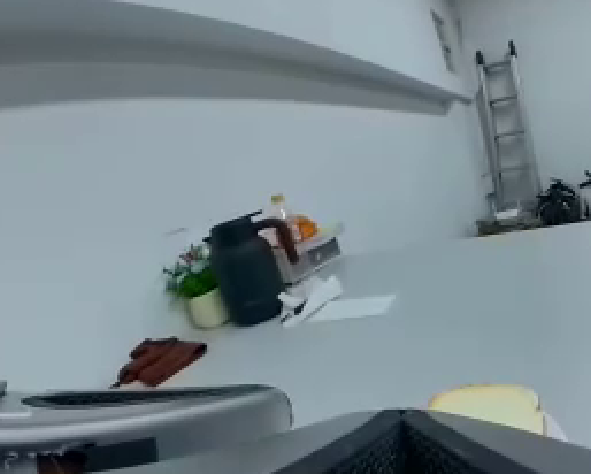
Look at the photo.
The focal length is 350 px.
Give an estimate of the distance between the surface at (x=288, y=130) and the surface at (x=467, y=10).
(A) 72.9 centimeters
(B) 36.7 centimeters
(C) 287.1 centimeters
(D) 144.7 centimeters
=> C
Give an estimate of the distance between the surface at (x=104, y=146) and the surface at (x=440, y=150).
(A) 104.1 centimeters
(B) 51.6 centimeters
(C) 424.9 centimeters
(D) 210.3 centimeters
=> D
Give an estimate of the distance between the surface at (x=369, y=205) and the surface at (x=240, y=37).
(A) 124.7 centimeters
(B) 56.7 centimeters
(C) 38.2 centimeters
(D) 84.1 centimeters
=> D
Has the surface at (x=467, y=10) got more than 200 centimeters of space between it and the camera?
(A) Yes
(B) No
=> A
